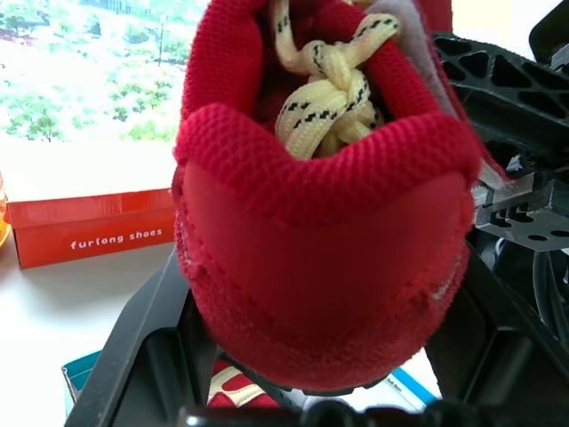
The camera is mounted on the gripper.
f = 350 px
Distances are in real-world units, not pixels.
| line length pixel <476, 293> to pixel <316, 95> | 4.8 cm |
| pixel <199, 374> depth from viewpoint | 7.0 cm |
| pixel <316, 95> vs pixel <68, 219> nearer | Pixel <316, 95> |
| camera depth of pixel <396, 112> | 6.3 cm |
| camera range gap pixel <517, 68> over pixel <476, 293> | 2.3 cm |
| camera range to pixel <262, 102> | 6.8 cm |
